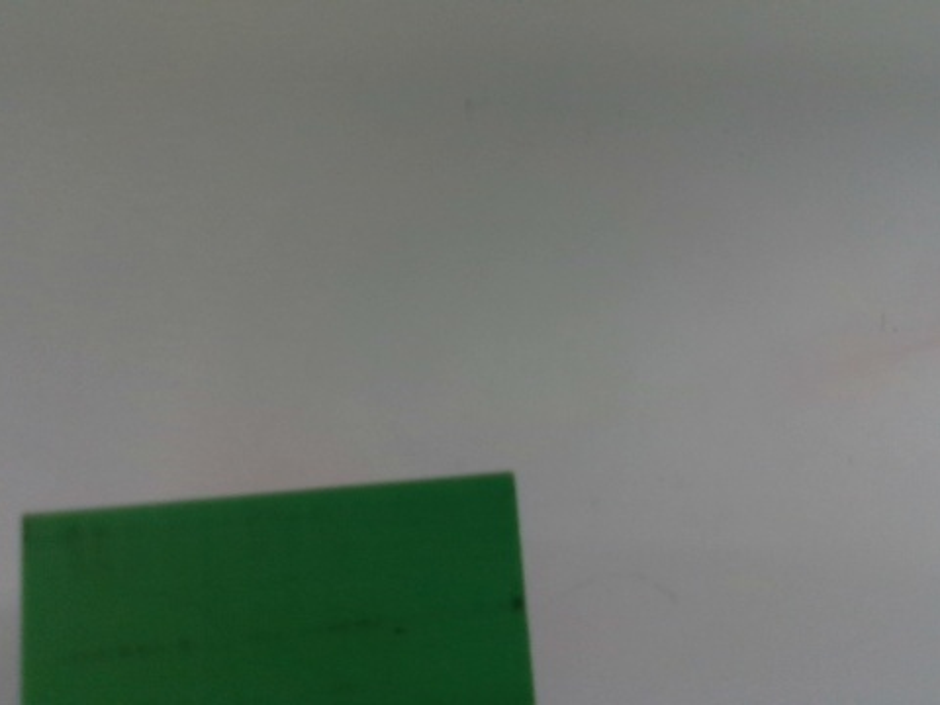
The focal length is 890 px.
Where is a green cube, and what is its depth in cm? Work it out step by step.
Position in the image: (322, 596)
Endpoints: (24, 589), (521, 589)
Span in the image = 521 - 24 = 497 px
True span: about 5.6 cm
Distance from the camera = focal length * true span / span in the image = 890 * 5.6 / 497 = 10.0 cm
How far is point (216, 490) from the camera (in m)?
0.18
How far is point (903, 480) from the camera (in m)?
0.18
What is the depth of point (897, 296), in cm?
18.2
